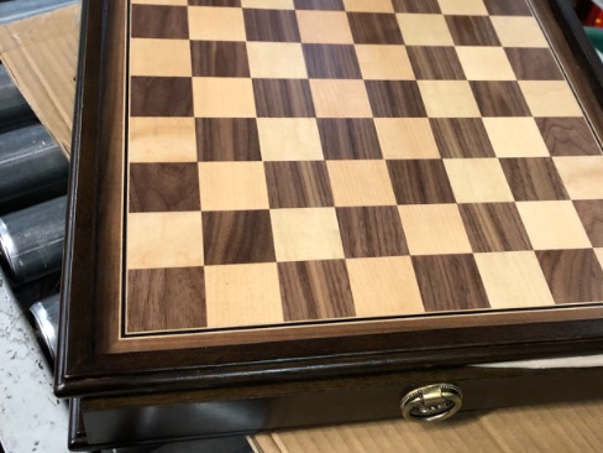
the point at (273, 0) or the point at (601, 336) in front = The point at (601, 336).
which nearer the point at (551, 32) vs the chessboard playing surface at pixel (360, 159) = The chessboard playing surface at pixel (360, 159).
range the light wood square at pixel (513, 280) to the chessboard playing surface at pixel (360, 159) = 125 mm.
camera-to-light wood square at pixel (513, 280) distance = 674 mm.
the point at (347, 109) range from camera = 746 mm.
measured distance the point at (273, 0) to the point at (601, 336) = 336 mm.
